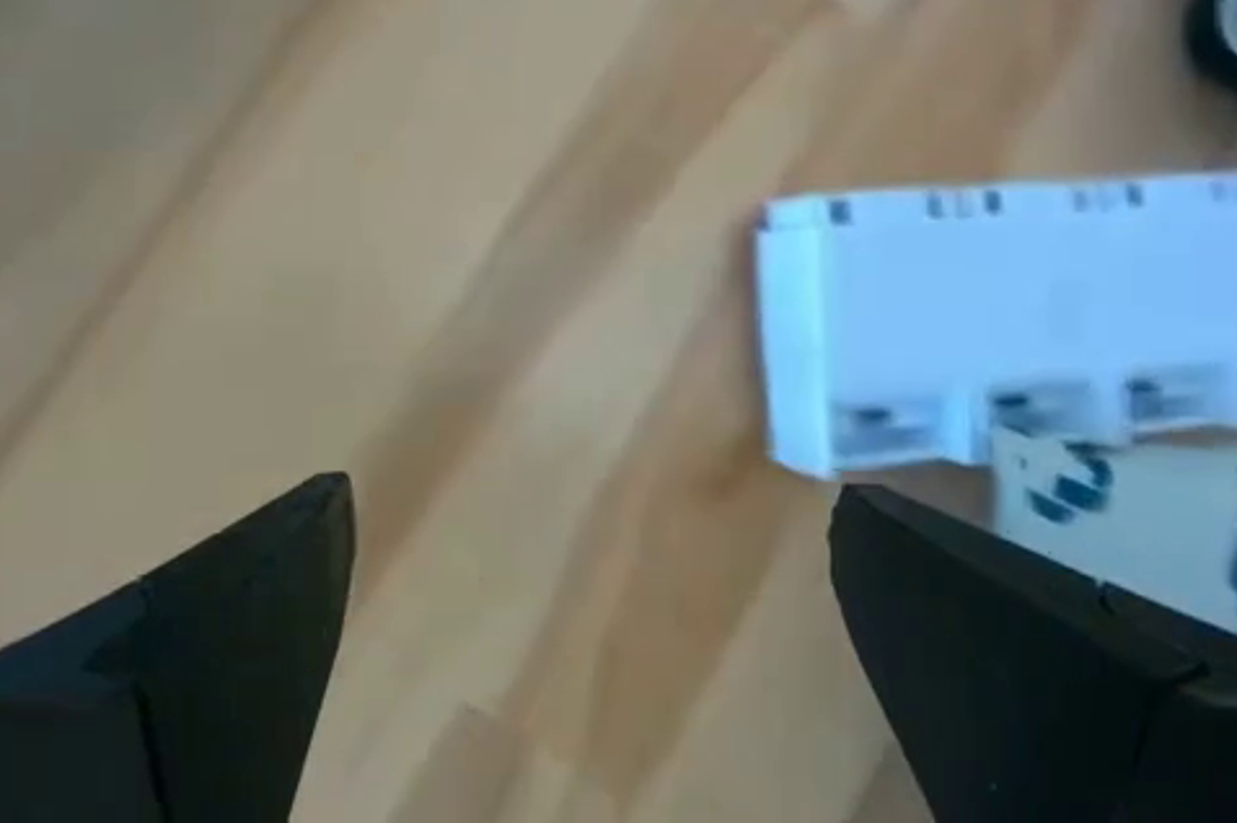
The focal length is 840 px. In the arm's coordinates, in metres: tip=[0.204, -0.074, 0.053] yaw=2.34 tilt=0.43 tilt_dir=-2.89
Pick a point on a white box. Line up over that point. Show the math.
White box: pixel (1028, 335)
Spot straight below the gripper: (496, 465)
Offset right in the image ~ 0.104 m
Offset up in the image ~ 0.027 m
Image right, in the arm's axes = (cos(yaw), sin(yaw)) = (cos(2.34), sin(2.34)) = (-0.696, 0.718)
Image up, in the arm's axes = (-sin(yaw), cos(yaw)) = (-0.718, -0.696)
Move = offset right * image right + offset up * image up = 0.104 * (-0.696, 0.718) + 0.027 * (-0.718, -0.696) = (-0.092, 0.056) m
Goal = tip + move = (0.204, -0.074) + (-0.092, 0.056) = (0.112, -0.018) m
Length of the move = sqrt((-0.092)**2 + 0.056**2) = 0.108 m
Lined up to begin with (within 0.02 m)? 0.108 >= 0.02, so no
